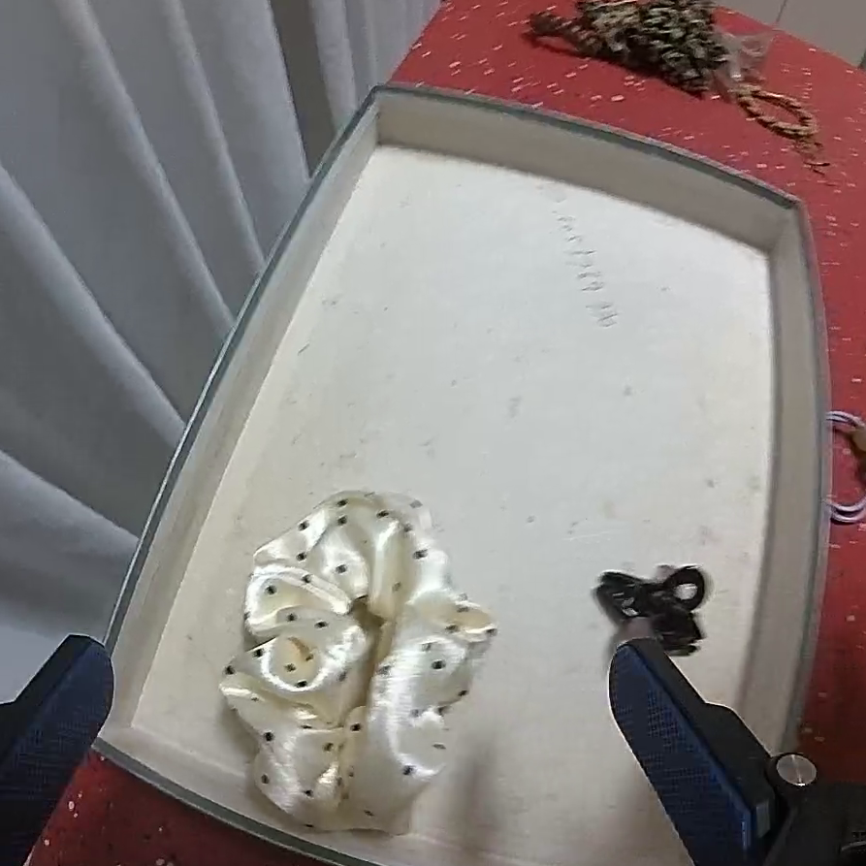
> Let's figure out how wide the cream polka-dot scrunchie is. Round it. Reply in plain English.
7 centimetres wide.
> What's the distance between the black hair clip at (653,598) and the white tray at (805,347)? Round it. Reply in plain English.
Estimated: 12 centimetres.
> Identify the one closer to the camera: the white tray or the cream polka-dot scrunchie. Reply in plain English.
That would be the cream polka-dot scrunchie.
